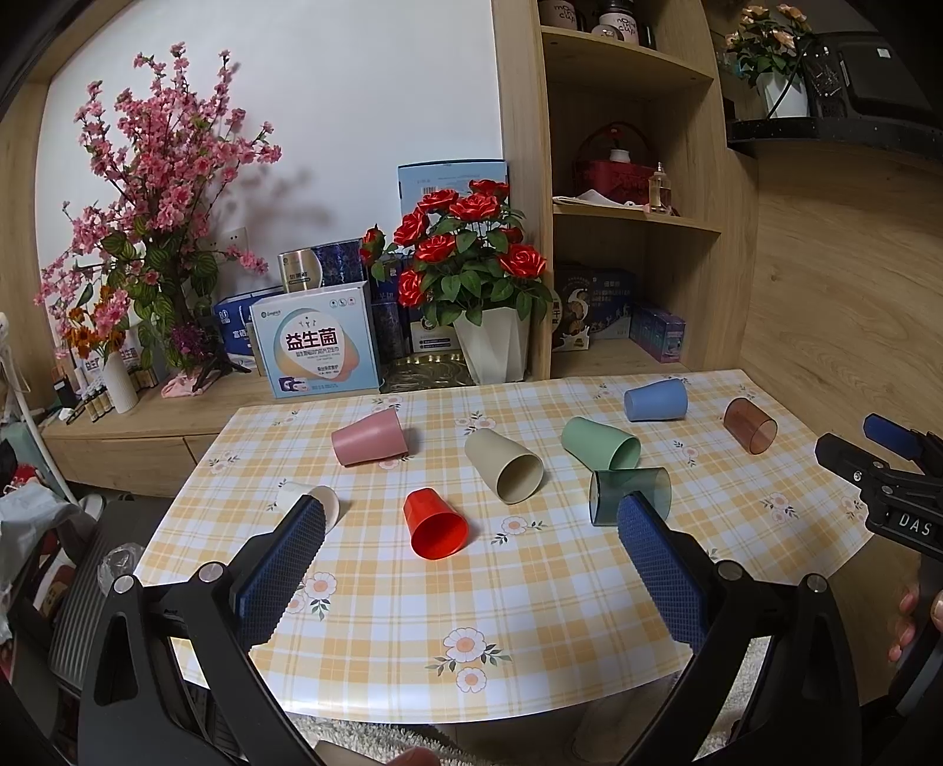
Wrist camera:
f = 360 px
**Question:** Suppose the blue cup at pixel (663, 400) slid a tiny bit right within the picture. Would its on-screen distance from the white vase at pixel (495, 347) grow?
A. no
B. yes
**Answer:** B

**Question:** If the image is split into two equal columns numbered 0 and 1 from the left, which holds the blue cup at pixel (663, 400), column 1 or column 0?
A. column 0
B. column 1
**Answer:** B

**Question:** Which side of the red cup at pixel (447, 525) would I tap, left or right as seen in the image, to move it farther from the green cup at pixel (604, 448)?
A. left
B. right
**Answer:** B

**Question:** Rebuilding this photo as paper cutout layers, should the red cup at pixel (447, 525) be placed in front of the white vase?
A. no
B. yes
**Answer:** B

**Question:** Suppose the red cup at pixel (447, 525) leans over sideways onto the green cup at pixel (604, 448). Which side of the red cup at pixel (447, 525) should be propped, right or left, camera's view?
A. left
B. right
**Answer:** B

